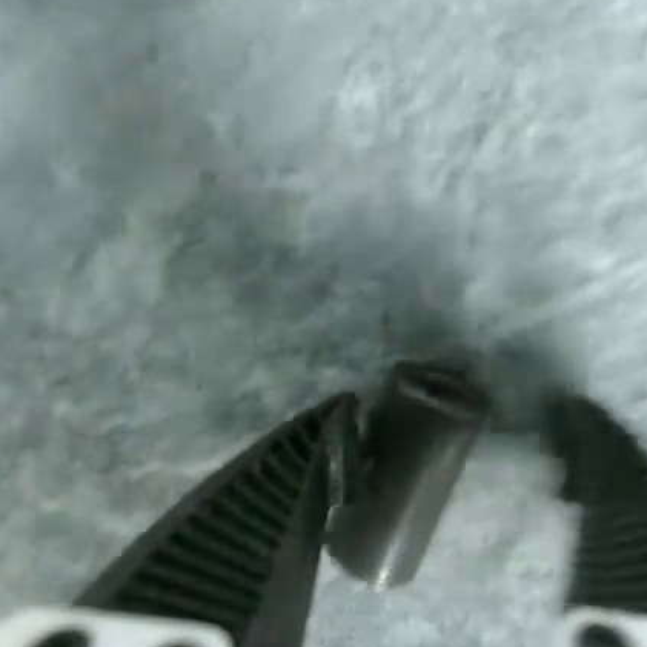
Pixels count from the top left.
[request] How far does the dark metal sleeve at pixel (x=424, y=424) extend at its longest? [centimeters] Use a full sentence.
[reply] From one end to the other, the dark metal sleeve at pixel (x=424, y=424) is roughly 3.7 cm.
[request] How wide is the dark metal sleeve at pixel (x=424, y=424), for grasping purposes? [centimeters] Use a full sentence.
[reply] Side to side, the width of the dark metal sleeve at pixel (x=424, y=424) is about 1.5 cm.
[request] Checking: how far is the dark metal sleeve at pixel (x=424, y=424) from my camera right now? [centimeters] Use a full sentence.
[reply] Seen from the camera, the dark metal sleeve at pixel (x=424, y=424) lies at a depth of 10.9 cm.
